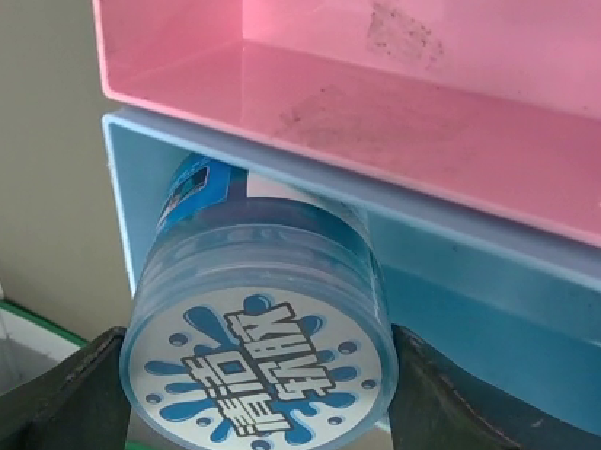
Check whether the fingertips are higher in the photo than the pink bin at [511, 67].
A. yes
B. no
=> B.
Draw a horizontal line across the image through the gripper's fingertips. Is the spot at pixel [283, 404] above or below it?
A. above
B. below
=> B.
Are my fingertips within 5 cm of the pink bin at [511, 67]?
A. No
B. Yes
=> A.
